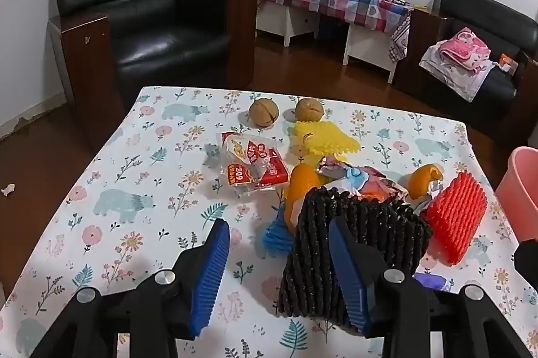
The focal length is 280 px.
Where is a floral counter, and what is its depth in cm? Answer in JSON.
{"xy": [139, 211], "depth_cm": 23.3}
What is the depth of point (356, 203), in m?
0.15
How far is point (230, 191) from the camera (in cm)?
26.5
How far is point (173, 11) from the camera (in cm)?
126.7
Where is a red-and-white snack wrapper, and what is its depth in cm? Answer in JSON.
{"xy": [254, 161], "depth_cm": 26.4}
